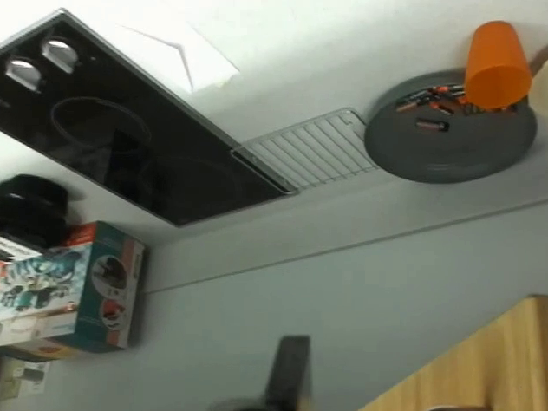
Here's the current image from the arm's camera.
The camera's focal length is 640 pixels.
Question: the orange cup at <498, 65> or the cooktop at <113, 130> nearer to camera
Answer: orange cup

Question: How wide do my fingers need to spread to hold the orange cup at <498, 65>, in m? Just the number.
Answer: 0.074

